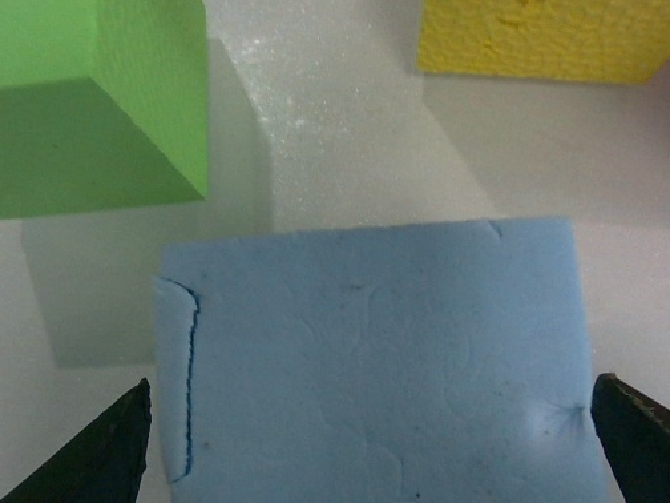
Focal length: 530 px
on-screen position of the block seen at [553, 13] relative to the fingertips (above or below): above
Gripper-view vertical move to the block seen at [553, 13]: up
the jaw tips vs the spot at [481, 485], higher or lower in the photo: higher
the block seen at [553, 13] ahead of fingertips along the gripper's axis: 2.3 inches
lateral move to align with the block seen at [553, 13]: right 1.9 inches
